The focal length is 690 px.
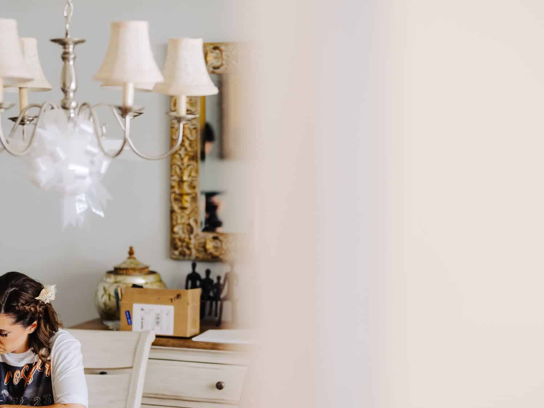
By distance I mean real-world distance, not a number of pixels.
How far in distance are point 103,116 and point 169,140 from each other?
330 millimetres

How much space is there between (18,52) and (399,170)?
1.23 metres

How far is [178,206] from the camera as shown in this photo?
2983 millimetres

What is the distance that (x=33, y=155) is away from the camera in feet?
4.85

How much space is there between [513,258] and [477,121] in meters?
0.05

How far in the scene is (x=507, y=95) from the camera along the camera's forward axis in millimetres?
255

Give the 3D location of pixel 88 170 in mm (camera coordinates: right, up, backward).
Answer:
(-399, 72, -1491)

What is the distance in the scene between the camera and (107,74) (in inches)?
52.9

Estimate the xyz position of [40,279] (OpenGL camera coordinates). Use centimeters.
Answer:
(-107, -35, -315)

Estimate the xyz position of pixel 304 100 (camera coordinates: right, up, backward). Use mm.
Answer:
(13, 42, -287)

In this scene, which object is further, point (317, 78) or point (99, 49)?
point (99, 49)

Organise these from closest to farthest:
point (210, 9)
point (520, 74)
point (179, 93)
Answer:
point (520, 74), point (179, 93), point (210, 9)

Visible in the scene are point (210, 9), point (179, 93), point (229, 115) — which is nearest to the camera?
point (229, 115)

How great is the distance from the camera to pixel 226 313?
2.84 m

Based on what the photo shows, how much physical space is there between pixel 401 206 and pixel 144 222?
2.84m

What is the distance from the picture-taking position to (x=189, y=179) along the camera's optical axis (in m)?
2.97

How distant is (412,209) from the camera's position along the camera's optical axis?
0.27 m

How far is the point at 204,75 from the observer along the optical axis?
58.0 inches

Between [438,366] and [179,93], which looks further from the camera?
[179,93]

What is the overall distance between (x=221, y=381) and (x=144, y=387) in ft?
1.02

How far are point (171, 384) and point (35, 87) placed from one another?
51.3 inches

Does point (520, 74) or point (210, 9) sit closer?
point (520, 74)

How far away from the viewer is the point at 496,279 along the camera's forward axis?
0.26 metres
